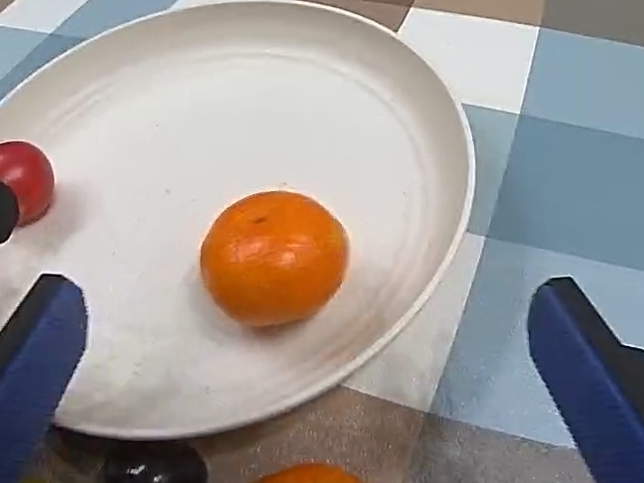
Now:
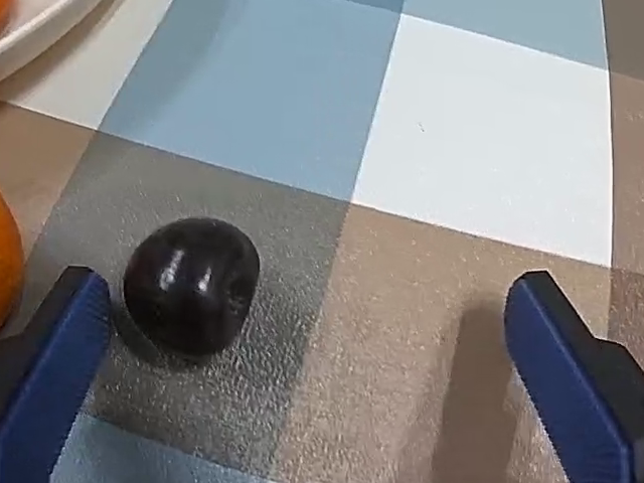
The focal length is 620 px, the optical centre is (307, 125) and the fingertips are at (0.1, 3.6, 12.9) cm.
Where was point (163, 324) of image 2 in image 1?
out of view
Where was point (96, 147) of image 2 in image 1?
[430, 429]
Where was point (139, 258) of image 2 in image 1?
out of view
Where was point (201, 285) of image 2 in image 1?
out of view
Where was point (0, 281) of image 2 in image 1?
out of view
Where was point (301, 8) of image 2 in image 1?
[589, 279]
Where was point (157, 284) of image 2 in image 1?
out of view
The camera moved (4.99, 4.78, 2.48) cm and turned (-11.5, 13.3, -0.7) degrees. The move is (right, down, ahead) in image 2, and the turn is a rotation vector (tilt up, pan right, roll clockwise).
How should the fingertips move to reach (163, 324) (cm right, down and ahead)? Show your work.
Same point in image 1: out of view, so can't triangulate
Depth by eye ≈ 11.2 cm
Right of the camera ≈ -2.8 cm
Down from the camera ≈ 3.8 cm
From the fingertips = (right, down, depth) - fingertips = (-2.8, 3.8, 11.2) - (0.1, 3.6, 12.9) = (-2.9, 0.2, -1.7) cm
Between the fingers? maybe
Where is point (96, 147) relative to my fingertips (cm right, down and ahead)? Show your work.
Same point in image 1: (430, 429)
Lens distortion: too large to triangulate
Depth by eye ≈ 15.4 cm
Right of the camera ≈ -5.5 cm
Down from the camera ≈ 0.6 cm
From the fingertips = (right, down, depth) - fingertips = (-5.5, 0.6, 15.4) - (0.1, 3.6, 12.9) = (-5.6, -3.0, 2.5) cm
Between the fingers? no
